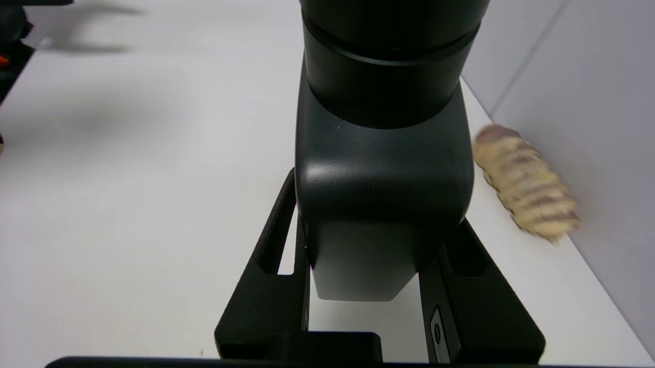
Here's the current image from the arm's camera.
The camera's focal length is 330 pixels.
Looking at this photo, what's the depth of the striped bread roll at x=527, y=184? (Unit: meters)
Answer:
0.375
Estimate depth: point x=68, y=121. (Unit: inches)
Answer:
14.5
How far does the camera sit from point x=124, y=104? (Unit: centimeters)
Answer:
40.3
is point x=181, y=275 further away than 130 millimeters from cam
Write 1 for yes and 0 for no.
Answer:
1
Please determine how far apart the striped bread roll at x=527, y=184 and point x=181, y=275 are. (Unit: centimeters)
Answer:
37.3
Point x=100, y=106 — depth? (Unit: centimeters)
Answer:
39.3
